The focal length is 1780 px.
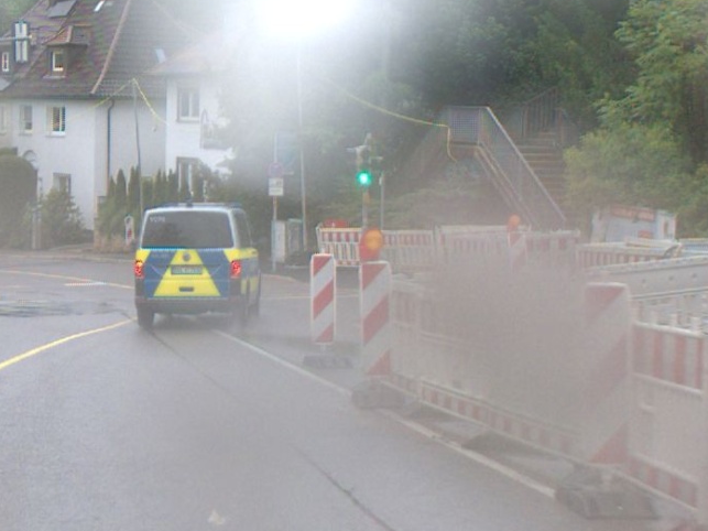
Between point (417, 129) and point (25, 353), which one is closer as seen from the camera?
point (25, 353)

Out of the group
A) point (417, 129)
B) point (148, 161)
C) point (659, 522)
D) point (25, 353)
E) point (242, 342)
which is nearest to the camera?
point (659, 522)

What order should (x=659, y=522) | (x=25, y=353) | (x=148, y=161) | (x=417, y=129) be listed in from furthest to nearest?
1. (x=148, y=161)
2. (x=417, y=129)
3. (x=25, y=353)
4. (x=659, y=522)

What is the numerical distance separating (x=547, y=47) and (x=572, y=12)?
13.9ft

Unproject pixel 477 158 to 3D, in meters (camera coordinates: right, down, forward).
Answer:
(3.26, -2.76, 48.44)

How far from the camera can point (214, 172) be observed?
59.4 meters

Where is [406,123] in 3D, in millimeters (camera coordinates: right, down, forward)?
(1660, -4312, 57573)

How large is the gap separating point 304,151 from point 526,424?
125ft

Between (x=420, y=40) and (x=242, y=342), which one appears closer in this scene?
(x=242, y=342)

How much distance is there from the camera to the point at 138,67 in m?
77.1

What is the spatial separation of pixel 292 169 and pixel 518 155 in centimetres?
719

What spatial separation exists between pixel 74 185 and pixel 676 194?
4603 cm

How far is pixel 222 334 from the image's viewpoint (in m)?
26.8

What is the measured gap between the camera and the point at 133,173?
217ft

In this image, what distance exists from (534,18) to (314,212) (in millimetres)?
9717

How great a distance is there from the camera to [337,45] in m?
51.2

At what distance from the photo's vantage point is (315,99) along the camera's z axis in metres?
54.3

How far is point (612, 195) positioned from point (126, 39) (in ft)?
147

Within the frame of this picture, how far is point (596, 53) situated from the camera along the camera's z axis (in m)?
47.3

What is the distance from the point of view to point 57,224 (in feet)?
243

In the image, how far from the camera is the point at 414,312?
1689 centimetres

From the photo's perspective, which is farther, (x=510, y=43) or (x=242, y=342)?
(x=510, y=43)

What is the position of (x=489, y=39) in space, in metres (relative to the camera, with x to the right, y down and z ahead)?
(3.72, -6.01, 50.30)
